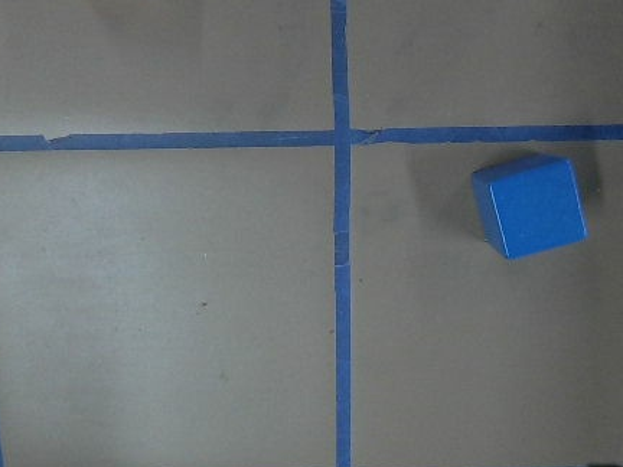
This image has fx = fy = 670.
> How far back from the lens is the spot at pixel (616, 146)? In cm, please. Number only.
42.8
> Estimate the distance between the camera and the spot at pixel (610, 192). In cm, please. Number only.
43.3
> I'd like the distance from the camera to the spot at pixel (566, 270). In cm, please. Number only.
44.3
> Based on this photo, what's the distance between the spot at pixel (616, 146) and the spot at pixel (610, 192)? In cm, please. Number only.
3.0
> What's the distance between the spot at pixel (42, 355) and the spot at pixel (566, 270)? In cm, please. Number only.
35.8
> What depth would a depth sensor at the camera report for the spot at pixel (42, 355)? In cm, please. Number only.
46.0
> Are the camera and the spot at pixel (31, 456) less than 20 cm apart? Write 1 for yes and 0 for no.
0
